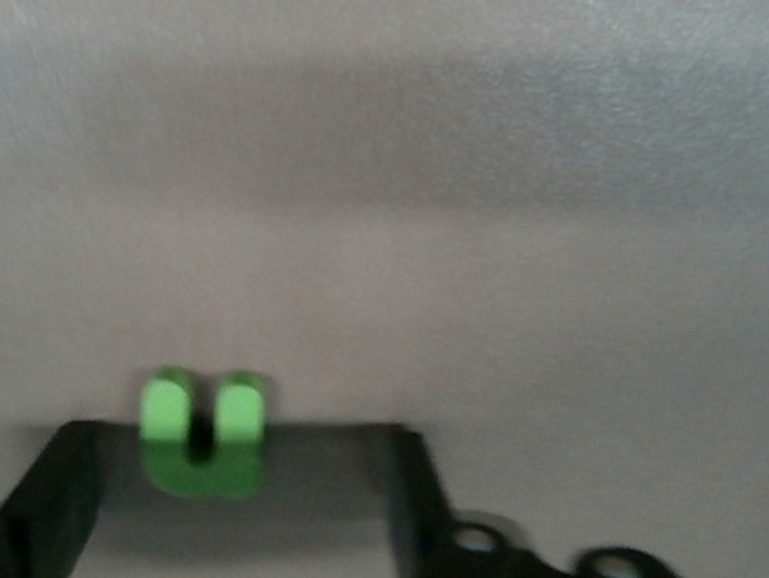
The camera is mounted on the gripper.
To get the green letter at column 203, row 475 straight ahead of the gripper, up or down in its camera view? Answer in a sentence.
I'd say up.

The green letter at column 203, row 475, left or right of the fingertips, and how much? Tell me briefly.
Should be 6 mm left.

